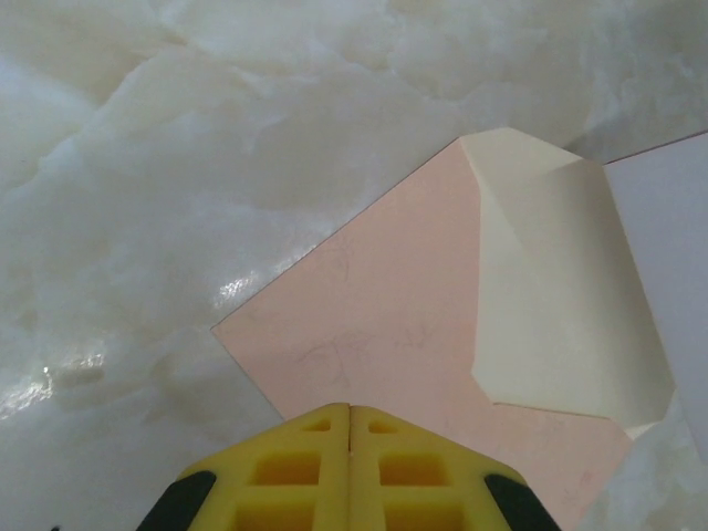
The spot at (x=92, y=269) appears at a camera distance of 4.6 inches.
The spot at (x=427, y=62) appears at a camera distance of 6.3 inches.
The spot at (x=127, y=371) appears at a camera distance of 4.7 inches.
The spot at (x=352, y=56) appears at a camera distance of 5.8 inches.
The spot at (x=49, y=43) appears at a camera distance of 4.5 inches.
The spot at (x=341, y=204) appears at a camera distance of 5.7 inches.
